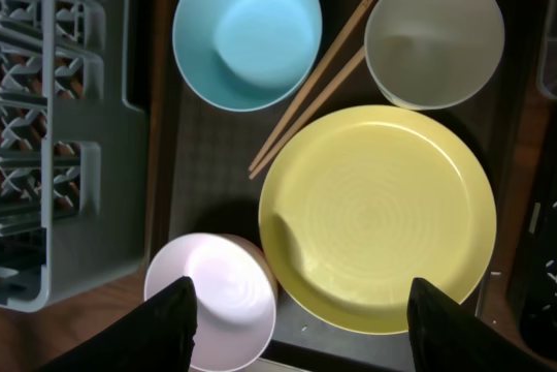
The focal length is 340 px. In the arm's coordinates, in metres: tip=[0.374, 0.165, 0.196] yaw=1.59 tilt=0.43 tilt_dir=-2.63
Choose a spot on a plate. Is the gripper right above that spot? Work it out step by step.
Plate: at (378, 208)
Going straight down, the gripper lands at: (348, 214)
Offset right in the picture ≈ 0.024 m
Offset up in the picture ≈ 0.006 m
Picture right, in the arm's axes = (cos(yaw), sin(yaw)) = (cos(1.59), sin(1.59)) = (-0.019, 1.000)
Picture up, in the arm's axes = (-sin(yaw), cos(yaw)) = (-1.000, -0.019)
Move = offset right × picture right + offset up × picture up = 0.024 × (-0.019, 1.000) + 0.006 × (-1.000, -0.019) = (-0.006, 0.024) m
New position = tip + move = (0.374, 0.165) + (-0.006, 0.024) = (0.368, 0.189) m
Length of the move = √((-0.006)² + 0.024²) = 0.025 m
Lined up (within 0.02 m)? 0.025 ≥ 0.02, so no
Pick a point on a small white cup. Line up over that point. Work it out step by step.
Small white cup: at (407, 40)
Going straight down, the gripper lands at: (348, 214)
Offset right in the picture ≈ 0.045 m
Offset up in the picture ≈ 0.139 m
Picture right, in the arm's axes = (cos(yaw), sin(yaw)) = (cos(1.59), sin(1.59)) = (-0.019, 1.000)
Picture up, in the arm's axes = (-sin(yaw), cos(yaw)) = (-1.000, -0.019)
Move = offset right × picture right + offset up × picture up = 0.045 × (-0.019, 1.000) + 0.139 × (-1.000, -0.019) = (-0.140, 0.042) m
New position = tip + move = (0.374, 0.165) + (-0.140, 0.042) = (0.234, 0.207) m
Length of the move = √((-0.140)² + 0.042²) = 0.146 m
Lined up to begin with (within 0.02 m)? 0.146 ≥ 0.02, so no
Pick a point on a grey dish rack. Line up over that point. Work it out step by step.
Grey dish rack: at (59, 127)
Going straight down, the gripper lands at: (348, 214)
Offset right in the picture ≈ -0.204 m
Offset up in the picture ≈ 0.067 m
Picture right, in the arm's axes = (cos(yaw), sin(yaw)) = (cos(1.59), sin(1.59)) = (-0.019, 1.000)
Picture up, in the arm's axes = (-sin(yaw), cos(yaw)) = (-1.000, -0.019)
Move = offset right × picture right + offset up × picture up = -0.204 × (-0.019, 1.000) + 0.067 × (-1.000, -0.019) = (-0.063, -0.205) m
New position = tip + move = (0.374, 0.165) + (-0.063, -0.205) = (0.311, -0.040) m
Length of the move = √((-0.063)² + (-0.205)²) = 0.214 m
Lined up to begin with (within 0.02 m)? 0.214 ≥ 0.02, so no
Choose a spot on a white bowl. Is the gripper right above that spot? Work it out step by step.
White bowl: at (222, 261)
Going straight down, the gripper lands at: (348, 214)
Offset right in the picture ≈ -0.118 m
Offset up in the picture ≈ -0.051 m
Picture right, in the arm's axes = (cos(yaw), sin(yaw)) = (cos(1.59), sin(1.59)) = (-0.019, 1.000)
Picture up, in the arm's axes = (-sin(yaw), cos(yaw)) = (-1.000, -0.019)
Move = offset right × picture right + offset up × picture up = -0.118 × (-0.019, 1.000) + (-0.051) × (-1.000, -0.019) = (0.053, -0.117) m
New position = tip + move = (0.374, 0.165) + (0.053, -0.117) = (0.427, 0.048) m
Length of the move = √(0.053² + (-0.117)²) = 0.128 m
Lined up (within 0.02 m)? 0.128 ≥ 0.02, so no
